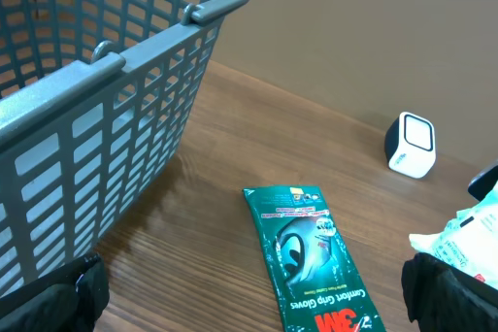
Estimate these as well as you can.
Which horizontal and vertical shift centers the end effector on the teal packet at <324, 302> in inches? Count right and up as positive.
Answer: [3.2, -10.5]
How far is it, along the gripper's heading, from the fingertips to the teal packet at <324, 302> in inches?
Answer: 8.1
